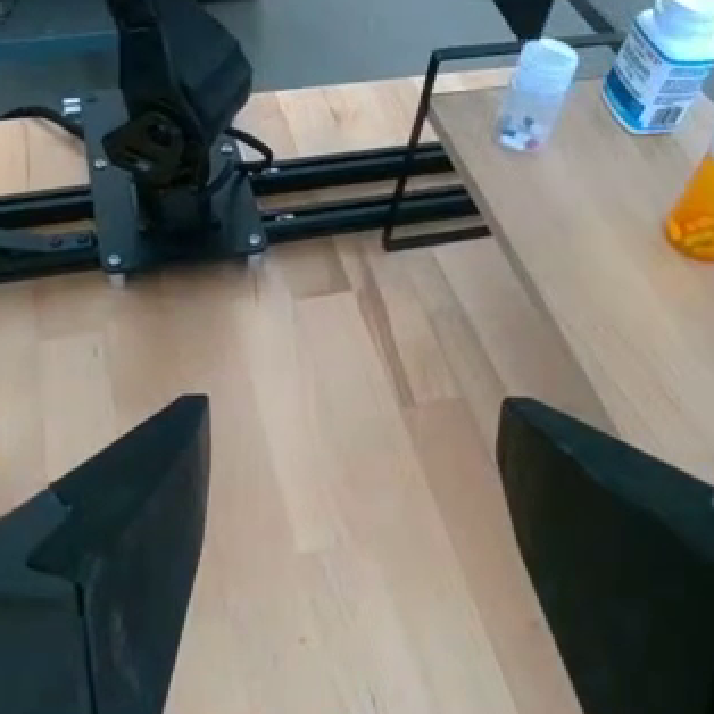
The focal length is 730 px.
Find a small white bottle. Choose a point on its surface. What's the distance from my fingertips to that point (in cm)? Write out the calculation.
Where the fingertips would meet: pixel (355, 435), depth ~ 10.9 cm
Small white bottle: pixel (544, 76), depth ~ 42.3 cm
Ahead = object depth - fingertip depth = 42.3 - 10.9 = 31.4 cm
Right of the fingertips ~ 14.0 cm
Down from the fingertips ~ -15.4 cm
Total distance = sqrt(ahead**2 + right**2 + down**2) = sqrt(31.4**2 + 14.0**2 + (-15.4)**2) = 37.7 cm
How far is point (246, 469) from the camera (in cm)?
47.4
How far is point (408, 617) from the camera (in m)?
0.422
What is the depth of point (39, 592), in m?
0.056
